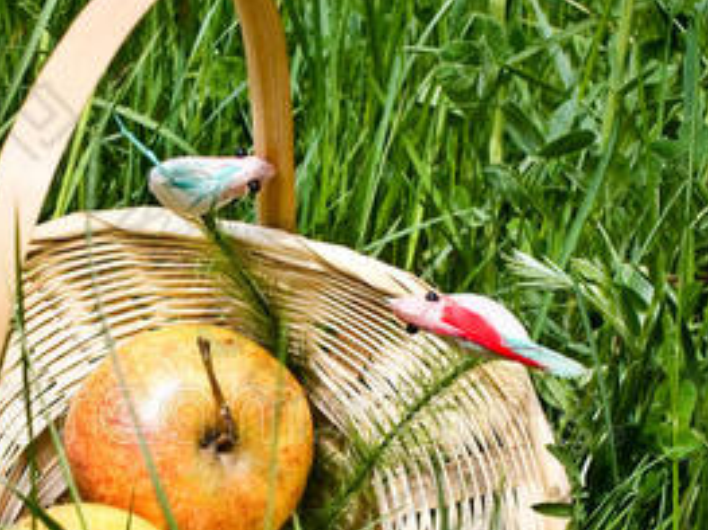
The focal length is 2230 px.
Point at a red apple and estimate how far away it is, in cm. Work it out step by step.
Position in the image: (195, 437)
Edges: (84, 383), (302, 490)
Size in the image = √((302 − 84)² + (490 − 383)²) = 243 px
Physical size ≈ 7.7 cm
Depth = focal length × physical size / size in the image = 2230 × 7.7 / 243 = 70.7 cm
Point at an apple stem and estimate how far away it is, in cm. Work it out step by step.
Position in the image: (224, 412)
Edges: (203, 337), (224, 450)
Size in the image = √((224 − 203)² + (450 − 337)²) = 115 px
Physical size ≈ 3.6 cm
Depth = focal length × physical size / size in the image = 2230 × 3.6 / 115 = 69.8 cm
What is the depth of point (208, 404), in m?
0.700
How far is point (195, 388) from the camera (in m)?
0.700
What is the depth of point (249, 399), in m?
0.706
